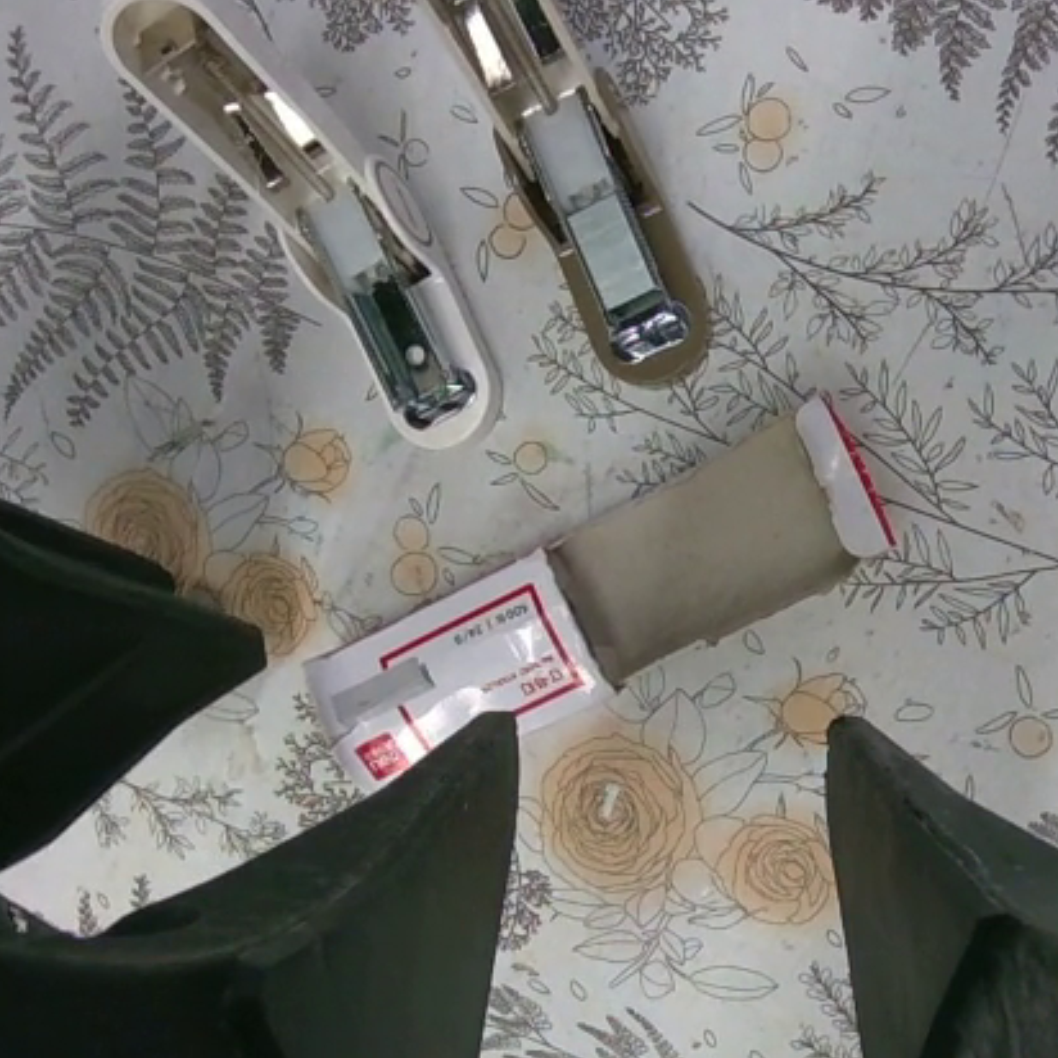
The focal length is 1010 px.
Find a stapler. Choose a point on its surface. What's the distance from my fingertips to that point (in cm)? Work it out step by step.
Where the fingertips would meet: pixel (669, 743), depth ≈ 14.9 cm
Stapler: pixel (571, 155), depth ≈ 21.5 cm
Ahead = object depth − fingertip depth = 21.5 − 14.9 = 6.6 cm
Right of the fingertips ≈ -2.1 cm
Down from the fingertips ≈ -11.8 cm
Straight-line distance = √(ahead² + right² + down²) = √(6.6² + (-2.1)² + (-11.8)²) = 13.7 cm
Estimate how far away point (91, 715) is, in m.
0.203
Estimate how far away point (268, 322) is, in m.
0.255
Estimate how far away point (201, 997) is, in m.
0.052
